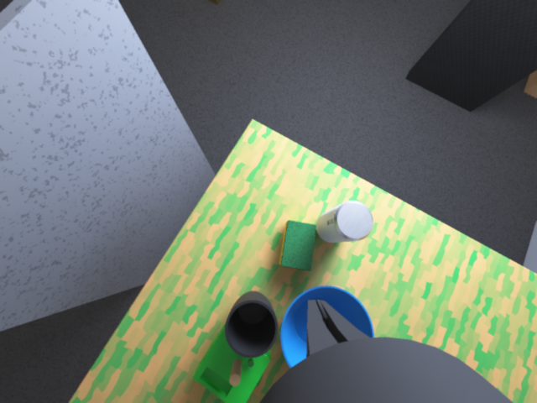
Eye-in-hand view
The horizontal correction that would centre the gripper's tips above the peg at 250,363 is 6.1 inches.
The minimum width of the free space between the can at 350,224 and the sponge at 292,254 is 0.3 inches.
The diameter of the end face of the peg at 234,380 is 0.6 inches.
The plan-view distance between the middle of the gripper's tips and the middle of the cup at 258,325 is 3.4 inches.
